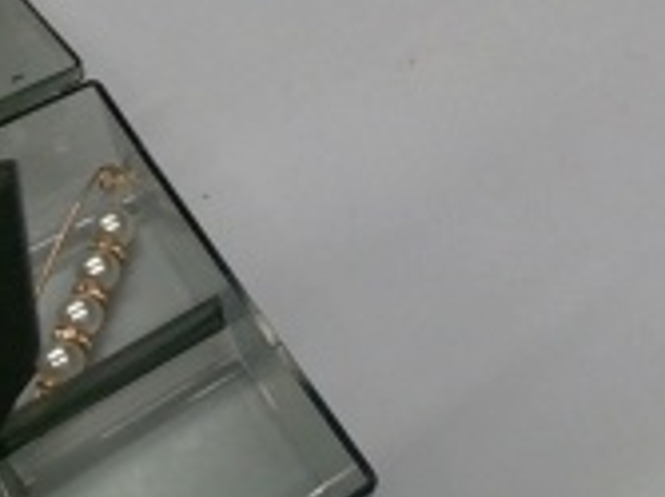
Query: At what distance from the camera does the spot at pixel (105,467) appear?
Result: Depth: 209 mm.
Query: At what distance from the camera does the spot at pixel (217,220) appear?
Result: Depth: 242 mm.
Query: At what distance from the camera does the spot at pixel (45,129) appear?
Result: Depth: 217 mm.
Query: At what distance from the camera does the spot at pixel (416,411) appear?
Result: Depth: 215 mm.
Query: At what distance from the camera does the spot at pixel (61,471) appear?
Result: Depth: 209 mm.
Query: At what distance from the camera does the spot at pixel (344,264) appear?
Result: Depth: 236 mm.
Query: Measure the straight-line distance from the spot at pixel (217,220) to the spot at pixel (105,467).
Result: My estimate is 71 mm.
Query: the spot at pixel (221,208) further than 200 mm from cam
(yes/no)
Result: Yes
